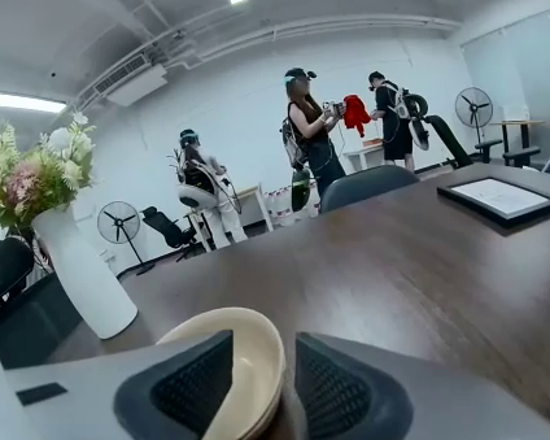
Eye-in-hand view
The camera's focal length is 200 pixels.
Work out how far point x=301, y=147 is from the camera's viewpoint. I need it in m.
Answer:
1.51
Which one's nearer, point x=196, y=235 or point x=121, y=303?
Answer:
point x=121, y=303
Between point x=223, y=144 and point x=398, y=200, which is at greater depth?
Answer:
point x=223, y=144
What's the length of the vector from point x=223, y=144 to point x=301, y=147 (m)?
Answer:
1.76
I want to know how far point x=236, y=97 is from the camera. I need it in m.
Answer:
2.70
How far away from the viewer does point x=353, y=161 sit (m)?
Answer:
2.87
